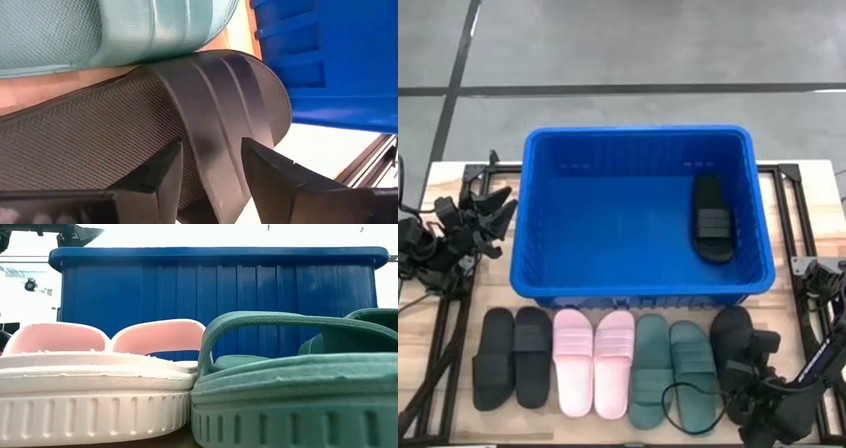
Depth-wise, of the ribbed strap at (214, 118) and the point at (243, 33), the nearer is the ribbed strap at (214, 118).
The distance of the ribbed strap at (214, 118) from the point at (243, 33) is about 129 mm.
The point at (311, 86) lies at a distance from the point at (185, 196) of about 142 mm.
The point at (214, 125) sits 114 mm from the camera.
In this image, the depth of the point at (185, 196) is roughly 134 mm.
